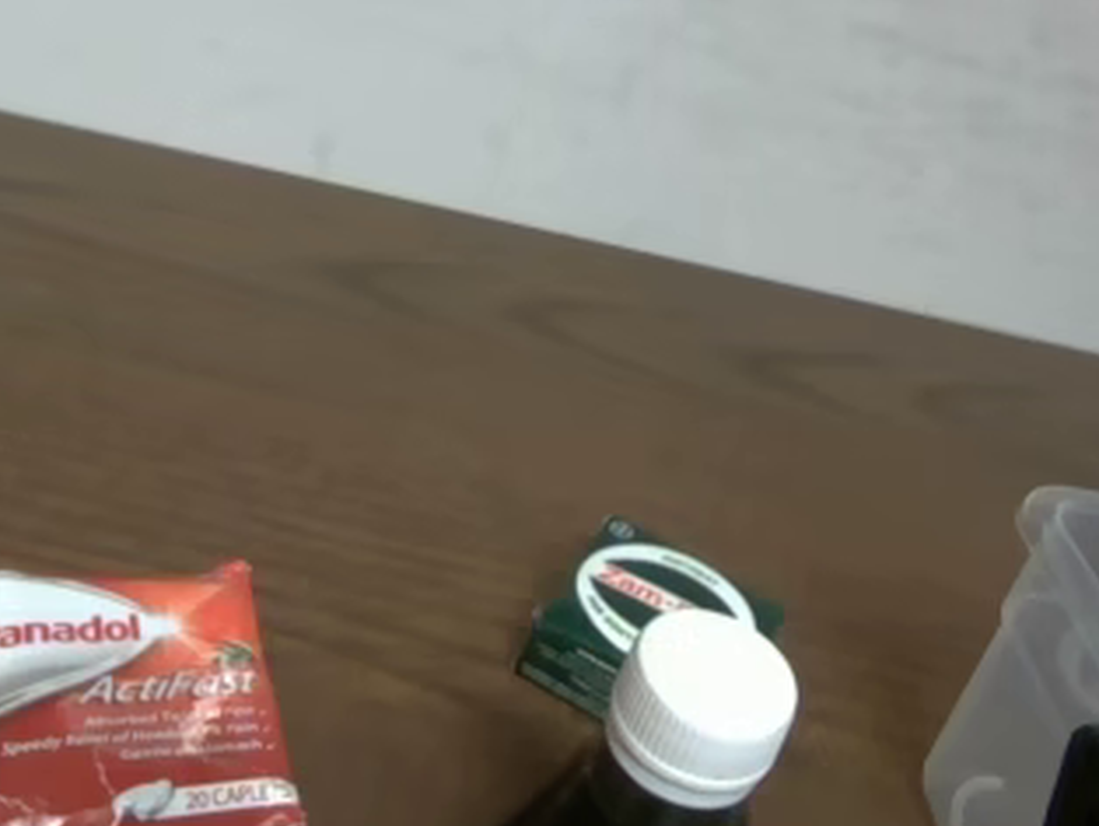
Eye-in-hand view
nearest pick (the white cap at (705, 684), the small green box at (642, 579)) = the white cap
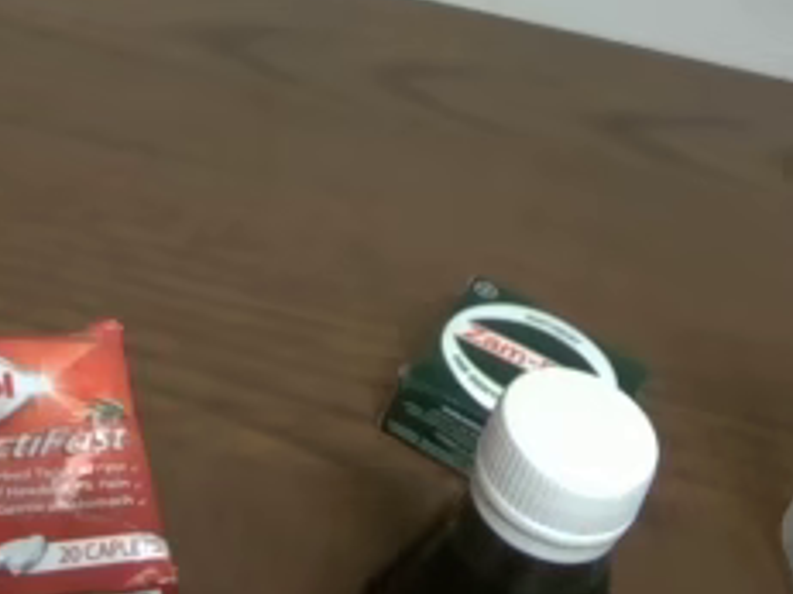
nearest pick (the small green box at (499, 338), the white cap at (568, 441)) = the white cap
